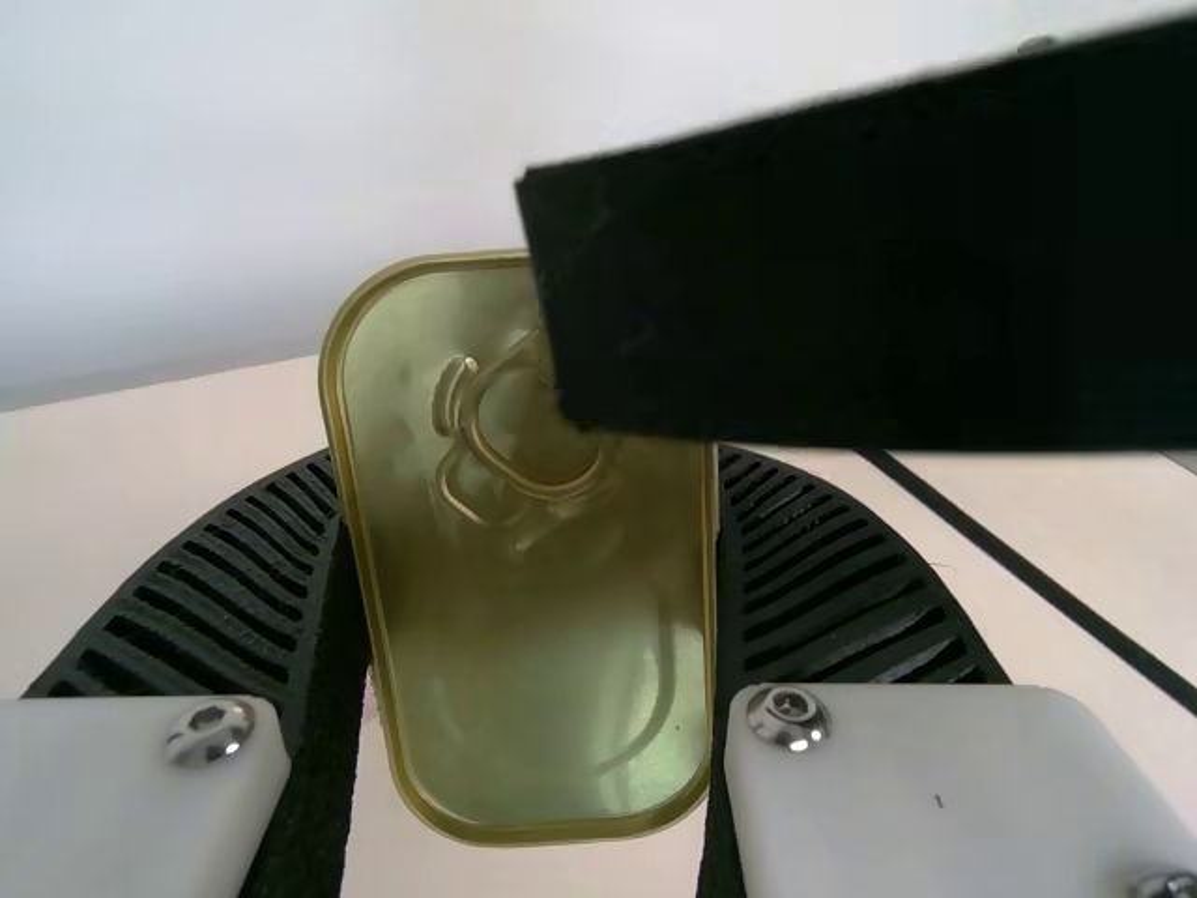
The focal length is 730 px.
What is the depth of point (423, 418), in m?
0.097
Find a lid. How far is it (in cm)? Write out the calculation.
Location: (543, 655)
Edge pixels: (484, 253), (594, 838)
Size in pixels = sqrt((594 - 484)^2 + (838 - 253)^2) = 595 px
True size ≈ 8.6 cm
Depth = focal length * true size / size in pixels = 730 * 8.6 / 595 = 10.6 cm
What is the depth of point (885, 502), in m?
0.481
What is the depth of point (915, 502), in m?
0.490
